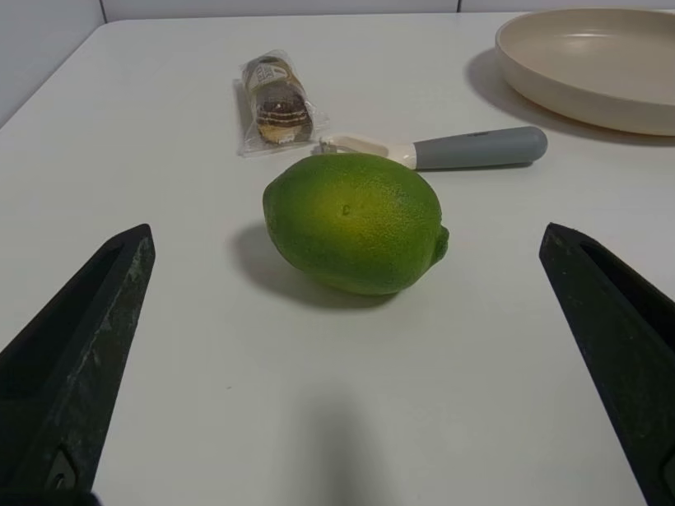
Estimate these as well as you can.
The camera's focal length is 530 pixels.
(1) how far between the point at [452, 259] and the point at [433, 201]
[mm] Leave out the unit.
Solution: 58
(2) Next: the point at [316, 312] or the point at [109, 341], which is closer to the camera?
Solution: point at [109, 341]
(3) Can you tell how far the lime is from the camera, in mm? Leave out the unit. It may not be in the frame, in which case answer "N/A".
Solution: 217
